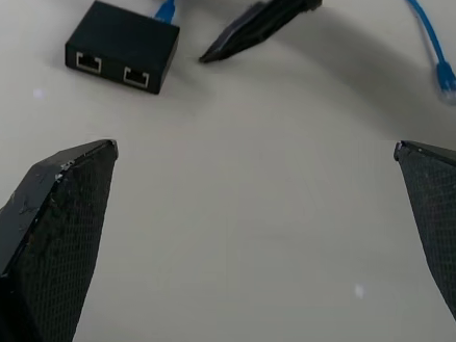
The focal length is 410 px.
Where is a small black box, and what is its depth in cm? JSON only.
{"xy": [118, 45], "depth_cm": 22.4}
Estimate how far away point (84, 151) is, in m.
0.084
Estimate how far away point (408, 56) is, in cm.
30.9
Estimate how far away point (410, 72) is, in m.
0.298
